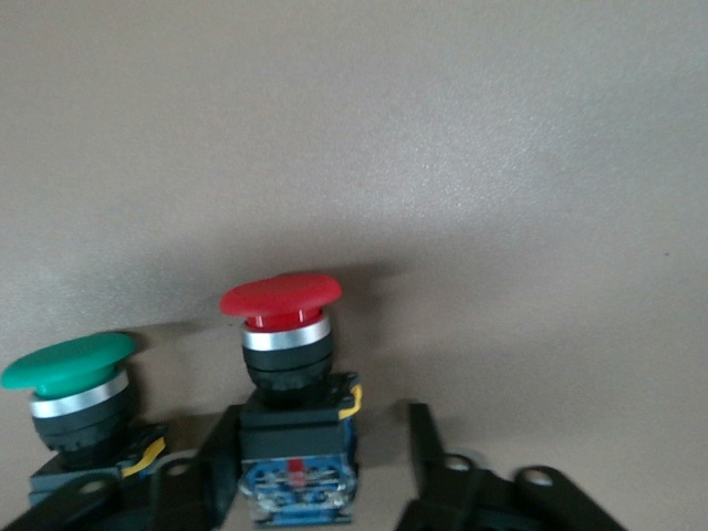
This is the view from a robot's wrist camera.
Please give distance of the green button seen at (70, 387) from the red cap seen at (279, 297). [millimeters] A rough figure will do. Return JSON.
Answer:
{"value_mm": 78}
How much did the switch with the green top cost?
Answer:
Can't tell from the photo.
the red cap seen at (279, 297) further than 300 millimeters from cam
Return JSON.
Answer:
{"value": false}
At what distance from the camera does the green button seen at (70, 387) appear? [millimeters] A rough figure will do. Return JSON.
Answer:
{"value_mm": 141}
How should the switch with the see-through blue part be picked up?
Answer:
Gently, by its solid black body.
The point at (680, 219) and the point at (531, 276): distance? [millimeters] A rough figure will do. Return JSON.
Answer:
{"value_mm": 54}
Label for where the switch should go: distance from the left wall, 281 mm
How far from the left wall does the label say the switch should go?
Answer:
The label says it should go 281 mm from the left wall.
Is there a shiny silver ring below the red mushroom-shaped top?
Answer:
Yes, there is.
